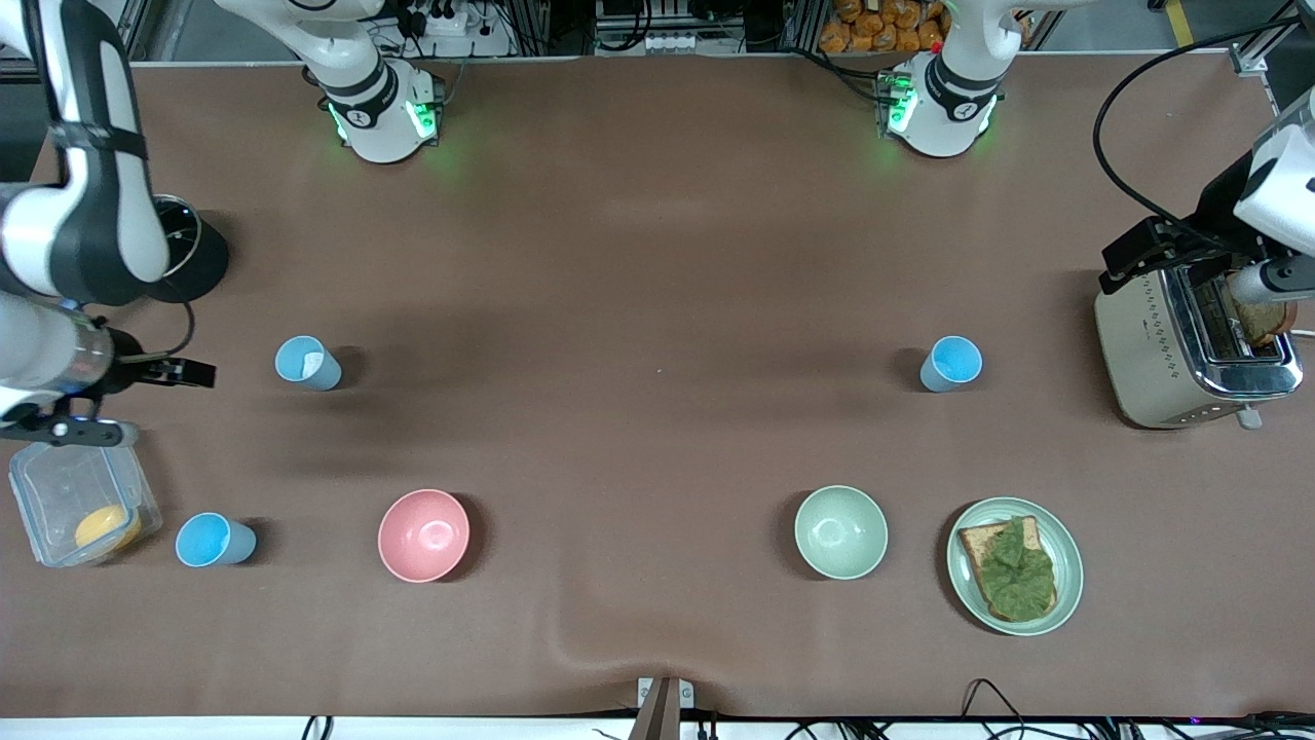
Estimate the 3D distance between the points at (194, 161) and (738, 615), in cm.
129.7
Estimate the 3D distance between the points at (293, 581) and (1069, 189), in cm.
148.7
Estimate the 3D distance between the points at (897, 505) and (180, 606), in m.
1.11
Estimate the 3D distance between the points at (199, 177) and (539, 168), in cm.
65.1
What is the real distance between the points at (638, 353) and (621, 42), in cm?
143.3
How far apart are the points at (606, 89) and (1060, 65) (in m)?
0.90
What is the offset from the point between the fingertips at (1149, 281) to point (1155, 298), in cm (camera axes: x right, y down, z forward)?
25.0, -1.8, 32.9
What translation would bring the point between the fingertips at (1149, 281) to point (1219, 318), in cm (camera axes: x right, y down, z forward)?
32.0, 1.3, 29.8
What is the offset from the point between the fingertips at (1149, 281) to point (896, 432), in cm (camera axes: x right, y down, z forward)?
-10.0, 18.8, 42.0
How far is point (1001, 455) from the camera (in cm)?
106.4
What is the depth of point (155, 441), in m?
1.10
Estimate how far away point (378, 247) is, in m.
1.22
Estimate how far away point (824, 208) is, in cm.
122.7
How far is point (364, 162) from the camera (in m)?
1.28
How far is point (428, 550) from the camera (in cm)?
103.0
